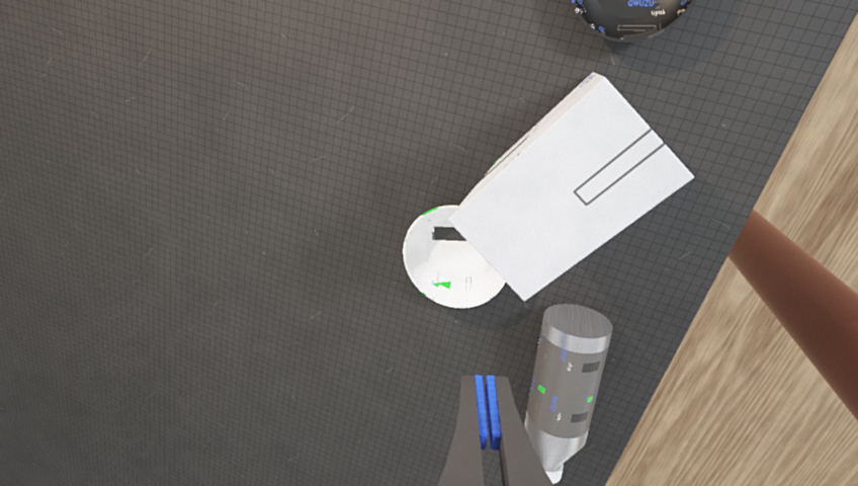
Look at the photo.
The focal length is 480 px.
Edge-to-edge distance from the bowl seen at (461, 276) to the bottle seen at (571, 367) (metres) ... 0.045
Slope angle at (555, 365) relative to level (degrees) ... 26
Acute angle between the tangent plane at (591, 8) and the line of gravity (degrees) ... 52
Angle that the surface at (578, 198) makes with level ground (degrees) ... 0
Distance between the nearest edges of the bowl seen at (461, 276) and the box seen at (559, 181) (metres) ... 0.034
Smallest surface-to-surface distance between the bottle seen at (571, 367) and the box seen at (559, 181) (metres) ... 0.089
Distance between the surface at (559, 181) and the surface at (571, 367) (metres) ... 0.230
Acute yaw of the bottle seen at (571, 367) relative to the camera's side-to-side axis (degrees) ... 86
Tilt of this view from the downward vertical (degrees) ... 26
